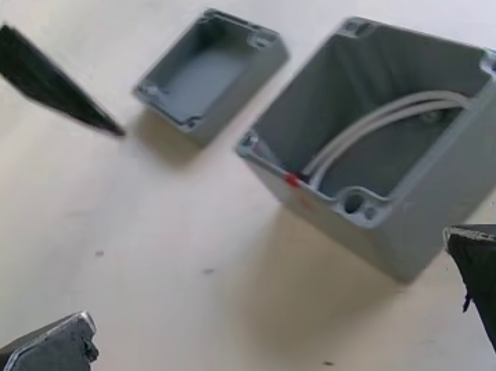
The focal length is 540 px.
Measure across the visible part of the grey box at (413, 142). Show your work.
True size ≈ 8.4 cm
Endpoints: (313, 55), (482, 201)
Size in pixels = √((482 - 313)² + (201 - 55)²) = 223 px
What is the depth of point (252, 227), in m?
0.237
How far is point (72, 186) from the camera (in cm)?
31.7
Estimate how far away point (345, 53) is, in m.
0.212
